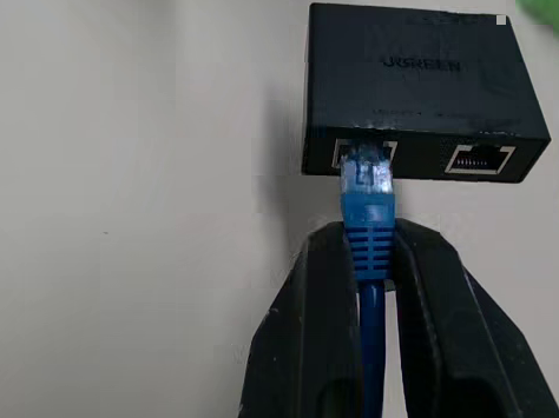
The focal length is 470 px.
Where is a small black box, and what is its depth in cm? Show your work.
Position in the image: (429, 85)
Edge pixels: (306, 88), (536, 98)
Apparent size = √((536 − 306)² + (98 − 88)²) = 230 px
True size ≈ 5.4 cm
Distance from the camera = focal length × true size ÷ apparent size = 470 × 5.4 ÷ 230 = 11.0 cm
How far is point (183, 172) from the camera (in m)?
0.13
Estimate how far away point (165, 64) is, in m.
0.14
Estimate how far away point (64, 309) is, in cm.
10.0
